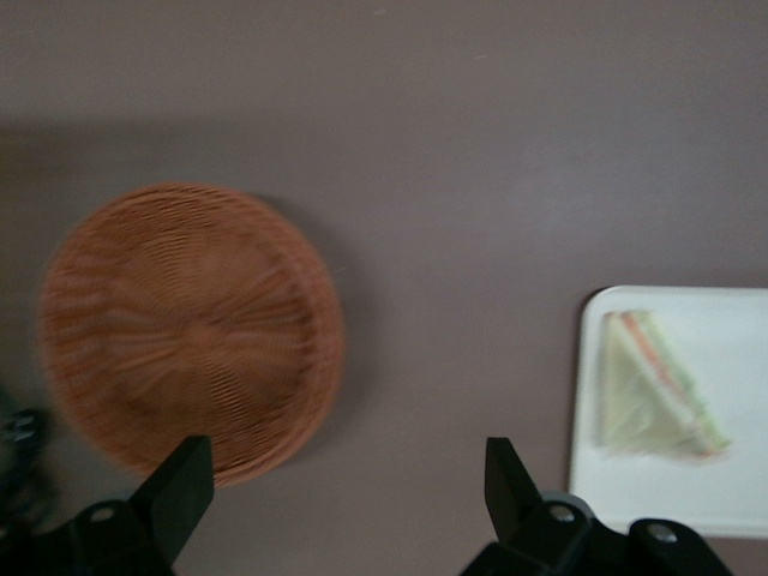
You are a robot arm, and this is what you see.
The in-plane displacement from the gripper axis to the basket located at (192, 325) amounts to 187 mm to the left and 32 mm down.
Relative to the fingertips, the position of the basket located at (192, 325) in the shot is higher.
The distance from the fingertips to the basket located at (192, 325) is 368 mm.
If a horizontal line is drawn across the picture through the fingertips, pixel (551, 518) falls below it.
